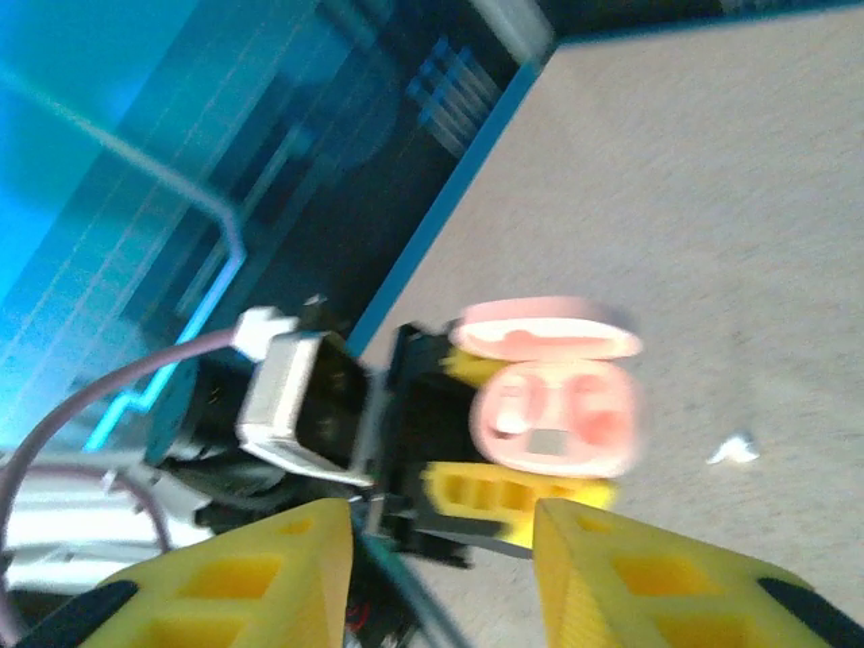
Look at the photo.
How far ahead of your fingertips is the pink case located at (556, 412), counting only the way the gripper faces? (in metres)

Close to 0.082m.

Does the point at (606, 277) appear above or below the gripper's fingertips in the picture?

The point at (606, 277) appears above the gripper's fingertips in the picture.

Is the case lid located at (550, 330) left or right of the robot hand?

That's right.

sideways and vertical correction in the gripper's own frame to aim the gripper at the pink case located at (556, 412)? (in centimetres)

Move the gripper 4.0cm to the right and 3.3cm down.

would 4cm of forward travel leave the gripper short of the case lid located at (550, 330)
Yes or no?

yes

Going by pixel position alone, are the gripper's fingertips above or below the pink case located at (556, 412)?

In the picture, the gripper's fingertips are below the pink case located at (556, 412).

